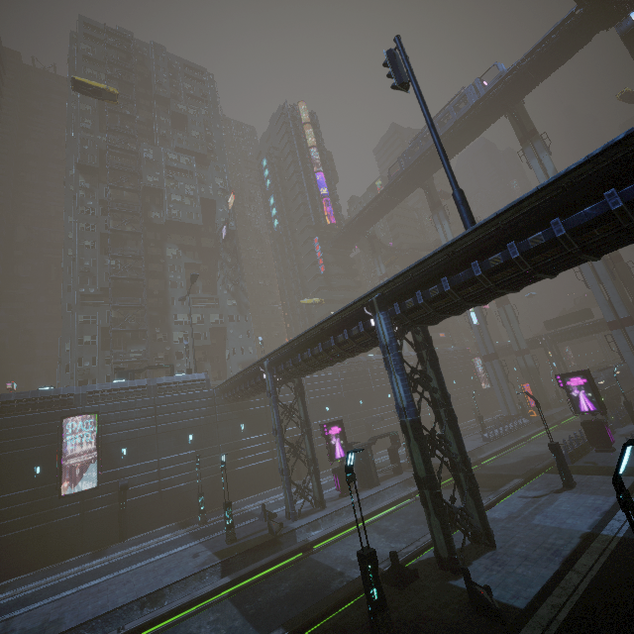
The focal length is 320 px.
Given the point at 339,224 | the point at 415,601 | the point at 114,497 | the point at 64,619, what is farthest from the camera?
the point at 339,224

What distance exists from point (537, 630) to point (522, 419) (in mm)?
40164

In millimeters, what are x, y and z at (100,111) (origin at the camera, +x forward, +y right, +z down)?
(59531, -40649, -38602)

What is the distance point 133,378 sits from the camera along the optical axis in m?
34.7

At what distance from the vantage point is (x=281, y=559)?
18875 millimetres

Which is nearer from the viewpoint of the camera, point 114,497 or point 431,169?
point 114,497

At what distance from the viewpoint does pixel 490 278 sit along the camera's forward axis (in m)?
11.5

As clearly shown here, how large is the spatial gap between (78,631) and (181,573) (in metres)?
4.81

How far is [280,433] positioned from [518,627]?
57.7 feet

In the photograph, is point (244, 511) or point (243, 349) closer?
point (244, 511)

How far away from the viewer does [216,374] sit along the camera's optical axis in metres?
55.6

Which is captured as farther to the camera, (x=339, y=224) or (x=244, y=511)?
(x=339, y=224)

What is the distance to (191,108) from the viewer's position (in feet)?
216

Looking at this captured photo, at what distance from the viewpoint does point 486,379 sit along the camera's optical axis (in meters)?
66.6

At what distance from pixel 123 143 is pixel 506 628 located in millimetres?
70164

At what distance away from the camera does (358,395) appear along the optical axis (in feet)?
154

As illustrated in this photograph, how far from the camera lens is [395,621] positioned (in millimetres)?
10672

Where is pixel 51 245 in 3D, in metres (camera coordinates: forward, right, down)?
(73.12, -61.36, -16.57)

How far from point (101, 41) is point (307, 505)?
8841cm

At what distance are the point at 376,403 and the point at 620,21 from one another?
54.9 m

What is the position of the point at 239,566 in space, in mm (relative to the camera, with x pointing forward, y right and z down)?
(18875, -4630, 14835)

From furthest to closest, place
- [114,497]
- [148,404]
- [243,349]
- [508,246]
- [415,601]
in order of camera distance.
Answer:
1. [243,349]
2. [148,404]
3. [114,497]
4. [415,601]
5. [508,246]

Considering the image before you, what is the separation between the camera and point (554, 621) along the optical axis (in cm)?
929
